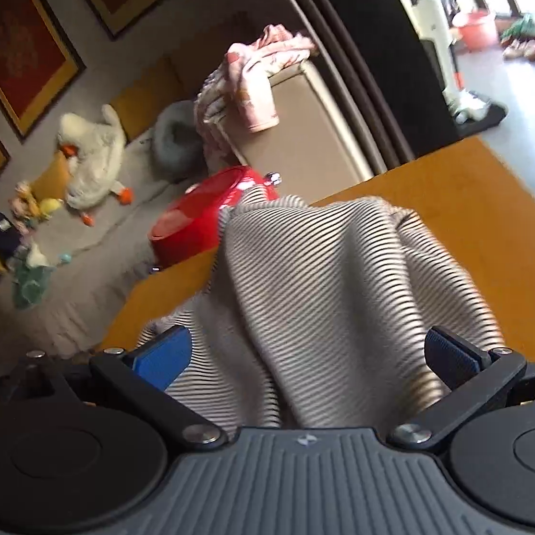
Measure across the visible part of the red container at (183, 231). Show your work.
Actual size ≈ 22.9 cm
Edges: (155, 254), (260, 175)
Size in pixels = sqrt((260 - 155)^2 + (254 - 175)^2) = 131 px
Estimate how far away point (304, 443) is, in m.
0.054
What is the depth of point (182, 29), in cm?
134.4
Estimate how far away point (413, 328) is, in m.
0.169
